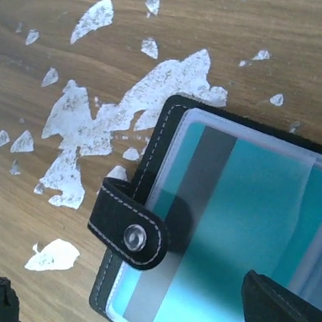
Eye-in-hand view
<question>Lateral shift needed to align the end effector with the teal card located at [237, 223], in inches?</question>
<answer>Right by 1.5 inches.</answer>
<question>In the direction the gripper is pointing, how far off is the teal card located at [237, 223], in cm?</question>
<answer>Around 2.5 centimeters.</answer>
